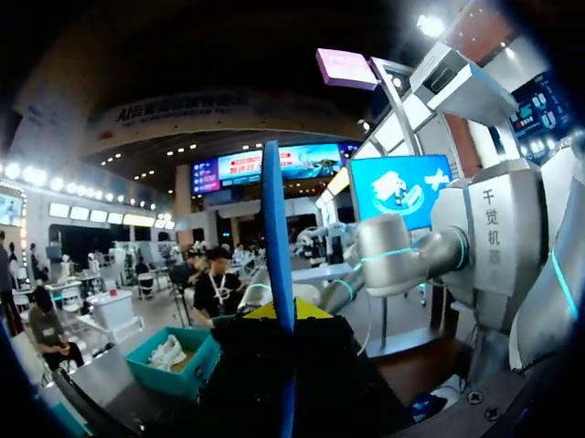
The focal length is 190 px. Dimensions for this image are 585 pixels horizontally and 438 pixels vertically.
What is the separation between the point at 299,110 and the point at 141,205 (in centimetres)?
613.2

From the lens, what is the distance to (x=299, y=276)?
2.319m

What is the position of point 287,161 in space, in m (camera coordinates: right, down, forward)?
(-0.127, -2.136, 6.494)

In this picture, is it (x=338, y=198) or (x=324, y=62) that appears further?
(x=338, y=198)

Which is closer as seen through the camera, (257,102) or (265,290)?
(265,290)

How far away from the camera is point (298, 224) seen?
6.424 m

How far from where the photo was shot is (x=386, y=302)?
1484mm

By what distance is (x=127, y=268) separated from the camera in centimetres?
387.6

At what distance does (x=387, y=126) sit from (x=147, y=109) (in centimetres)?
662.5

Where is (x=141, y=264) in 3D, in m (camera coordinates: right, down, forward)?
(-3.926, 1.070, 3.874)

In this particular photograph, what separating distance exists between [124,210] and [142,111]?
322.1cm

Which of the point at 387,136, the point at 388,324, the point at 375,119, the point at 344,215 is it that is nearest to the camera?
the point at 388,324

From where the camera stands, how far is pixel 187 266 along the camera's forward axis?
108.88 inches

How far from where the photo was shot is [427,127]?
2.155m

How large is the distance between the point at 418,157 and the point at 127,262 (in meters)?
6.522

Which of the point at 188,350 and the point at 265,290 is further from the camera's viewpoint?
the point at 188,350

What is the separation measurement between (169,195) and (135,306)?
14.833ft

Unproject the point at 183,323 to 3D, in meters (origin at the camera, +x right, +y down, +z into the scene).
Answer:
(-1.770, 1.646, 2.510)

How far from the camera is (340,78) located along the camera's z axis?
5.299 ft

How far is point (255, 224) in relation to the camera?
6576 mm

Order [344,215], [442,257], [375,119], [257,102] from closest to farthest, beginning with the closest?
[442,257]
[375,119]
[257,102]
[344,215]

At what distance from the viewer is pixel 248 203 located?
6744mm

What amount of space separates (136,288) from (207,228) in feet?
10.898
